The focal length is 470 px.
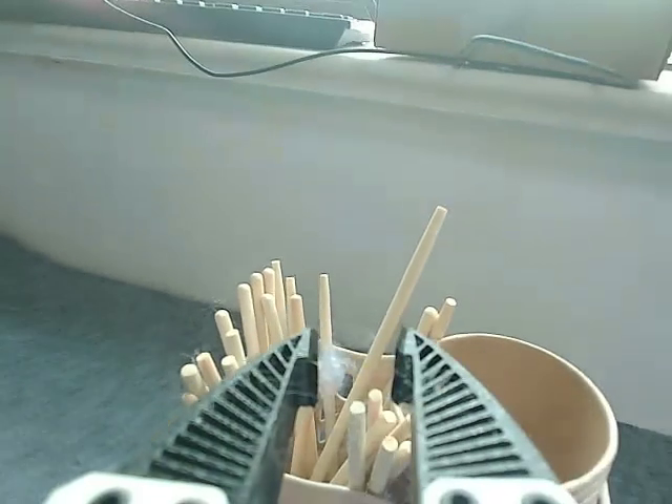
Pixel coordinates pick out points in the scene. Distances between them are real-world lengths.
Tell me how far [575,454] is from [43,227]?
2.032ft

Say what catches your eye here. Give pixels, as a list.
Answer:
- leaning chopstick (401, 295)

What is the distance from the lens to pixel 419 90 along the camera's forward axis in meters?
0.329

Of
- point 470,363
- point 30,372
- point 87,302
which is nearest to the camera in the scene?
point 470,363

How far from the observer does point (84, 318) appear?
1.604 feet

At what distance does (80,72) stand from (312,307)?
0.322 meters

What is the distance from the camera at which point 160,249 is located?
0.524m

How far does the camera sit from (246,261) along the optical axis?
0.486m

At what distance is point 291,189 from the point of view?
16.94 inches

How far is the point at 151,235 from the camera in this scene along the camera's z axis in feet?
1.704

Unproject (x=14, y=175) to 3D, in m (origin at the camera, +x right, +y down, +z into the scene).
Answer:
(-0.396, -0.091, 0.563)

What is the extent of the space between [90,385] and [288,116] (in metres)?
0.283

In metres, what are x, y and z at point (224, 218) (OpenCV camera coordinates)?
(-0.124, -0.033, 0.473)

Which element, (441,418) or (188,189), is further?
(188,189)

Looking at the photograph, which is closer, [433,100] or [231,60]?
[433,100]

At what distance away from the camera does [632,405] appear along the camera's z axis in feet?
1.291

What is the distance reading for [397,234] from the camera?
0.409m

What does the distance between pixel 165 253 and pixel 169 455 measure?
0.473 m
